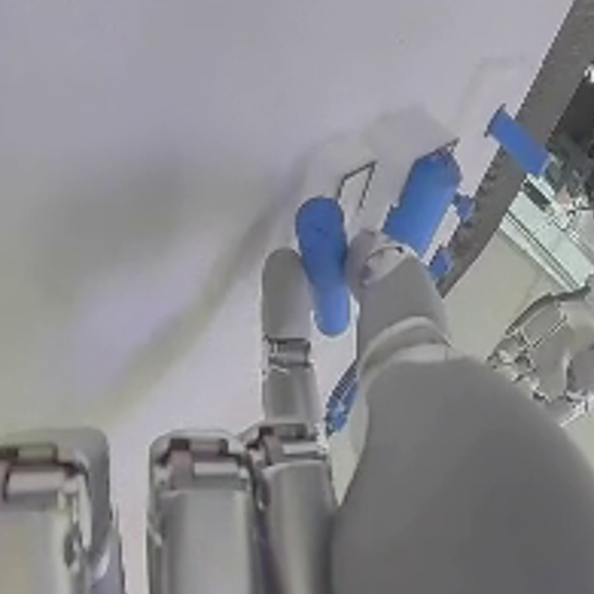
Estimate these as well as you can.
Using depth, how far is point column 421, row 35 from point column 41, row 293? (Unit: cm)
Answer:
The segment joining point column 421, row 35 and point column 41, row 293 has a length of 14.9 centimeters.
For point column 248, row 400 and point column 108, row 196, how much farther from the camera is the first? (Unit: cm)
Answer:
The offset in depth of point column 248, row 400 relative to point column 108, row 196 is 13.0 centimeters.
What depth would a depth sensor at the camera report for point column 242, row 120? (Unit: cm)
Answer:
Measured from the camera, point column 242, row 120 is 11.3 centimeters away.
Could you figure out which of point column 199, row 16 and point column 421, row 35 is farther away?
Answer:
Of point column 199, row 16 and point column 421, row 35, the more remote from the camera is point column 421, row 35.
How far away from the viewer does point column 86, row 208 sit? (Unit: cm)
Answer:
The distance from the camera to point column 86, row 208 is 9.2 centimeters.
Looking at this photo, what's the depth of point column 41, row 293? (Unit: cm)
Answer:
The camera sees point column 41, row 293 at a depth of 9.2 centimeters.
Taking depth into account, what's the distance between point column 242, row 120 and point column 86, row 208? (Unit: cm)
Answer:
The actual distance between point column 242, row 120 and point column 86, row 208 is close to 4.6 centimeters.
